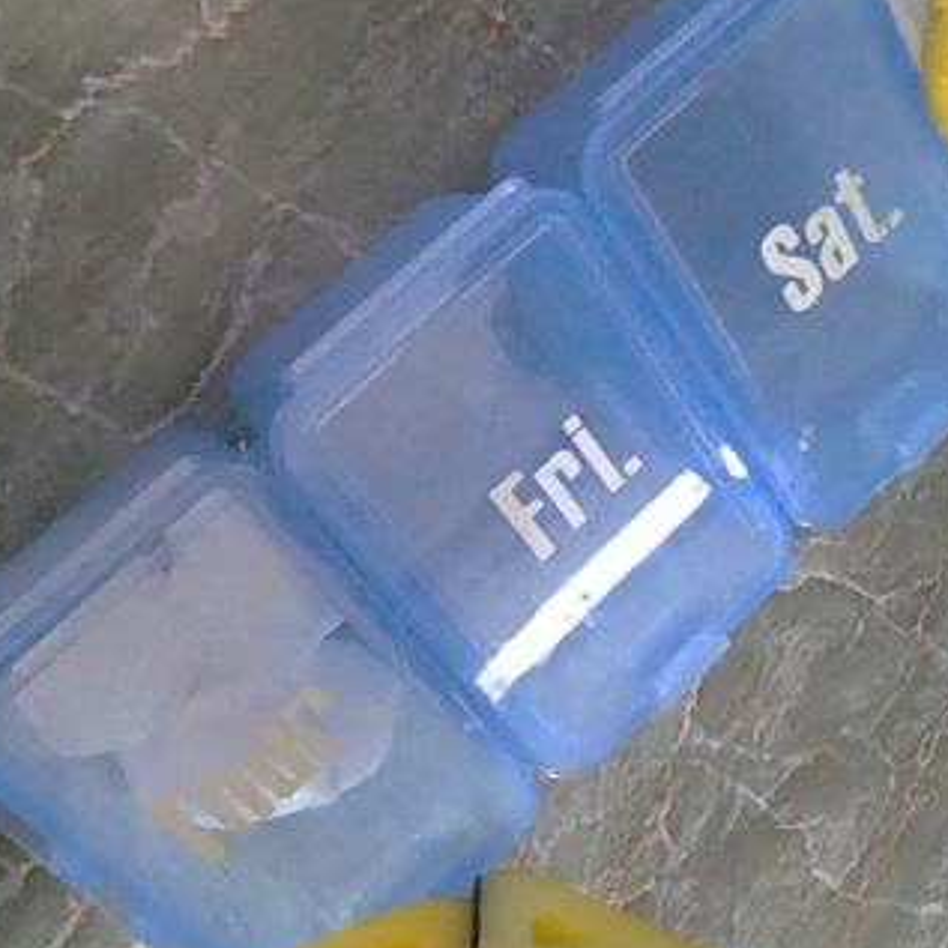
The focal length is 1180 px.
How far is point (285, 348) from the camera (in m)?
0.086
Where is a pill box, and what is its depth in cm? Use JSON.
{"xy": [749, 142], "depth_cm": 8.6}
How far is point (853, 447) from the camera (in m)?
0.096
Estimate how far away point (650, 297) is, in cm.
8.7
